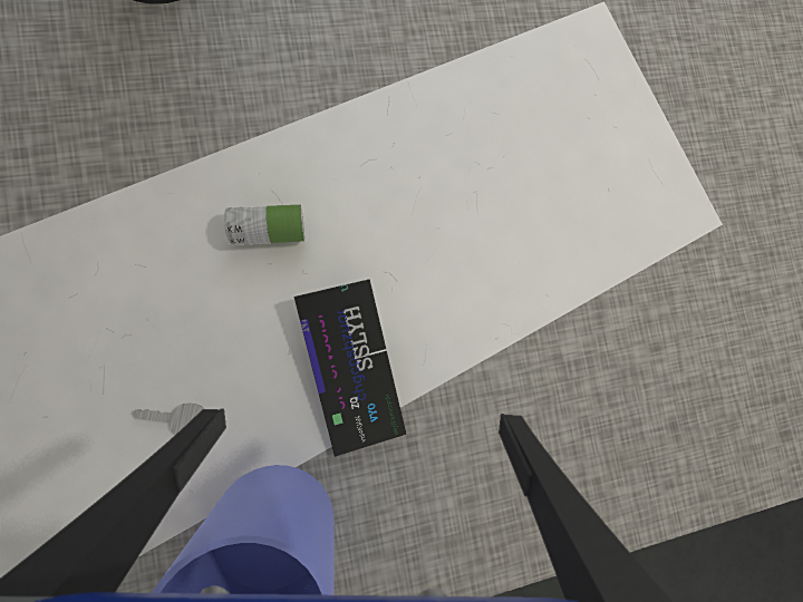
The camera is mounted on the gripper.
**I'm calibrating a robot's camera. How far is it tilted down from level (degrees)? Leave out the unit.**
79

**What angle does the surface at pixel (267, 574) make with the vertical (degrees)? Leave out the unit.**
90

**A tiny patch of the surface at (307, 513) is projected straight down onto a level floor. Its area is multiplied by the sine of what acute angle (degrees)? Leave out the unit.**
0

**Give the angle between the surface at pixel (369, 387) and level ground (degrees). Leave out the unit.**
9

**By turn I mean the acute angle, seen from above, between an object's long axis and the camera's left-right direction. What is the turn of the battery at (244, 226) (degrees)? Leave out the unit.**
6

